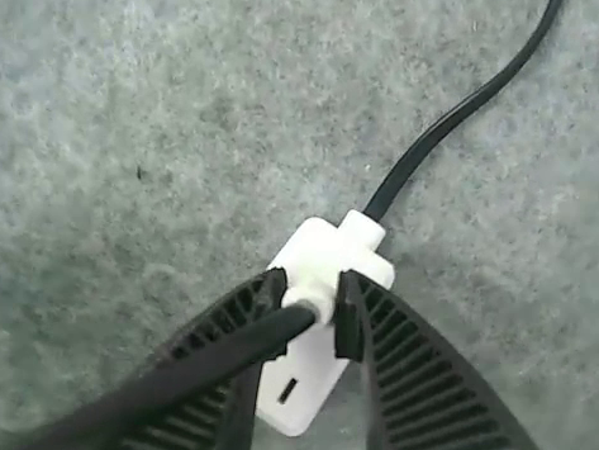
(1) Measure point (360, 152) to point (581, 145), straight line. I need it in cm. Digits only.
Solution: 5.8
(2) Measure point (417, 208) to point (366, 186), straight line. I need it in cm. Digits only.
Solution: 1.4
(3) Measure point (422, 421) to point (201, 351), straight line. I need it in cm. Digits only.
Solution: 3.6
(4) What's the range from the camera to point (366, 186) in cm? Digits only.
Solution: 14.6
